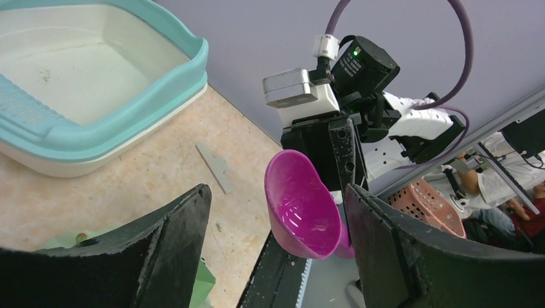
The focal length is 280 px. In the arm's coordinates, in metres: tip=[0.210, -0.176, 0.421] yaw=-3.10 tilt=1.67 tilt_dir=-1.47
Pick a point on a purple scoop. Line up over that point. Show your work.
Purple scoop: at (307, 226)
Going straight down, the gripper lands: below the image
Gap right in the image ~ 0.065 m
Gap up in the image ~ 0.029 m
Image right, in the arm's axes = (cos(yaw), sin(yaw)) = (cos(-3.10), sin(-3.10)) = (-0.999, -0.042)
Image up, in the arm's axes = (-sin(yaw), cos(yaw)) = (0.042, -0.999)
Move = gap right * image right + gap up * image up = 0.065 * (-0.999, -0.042) + 0.029 * (0.042, -0.999) = (-0.064, -0.032) m
Target = tip + move = (0.210, -0.176) + (-0.064, -0.032) = (0.146, -0.208) m
Length of the move = sqrt((-0.064)**2 + (-0.032)**2) = 0.072 m
Lined up to begin with (within 0.02 m)? 0.072 >= 0.02, so no
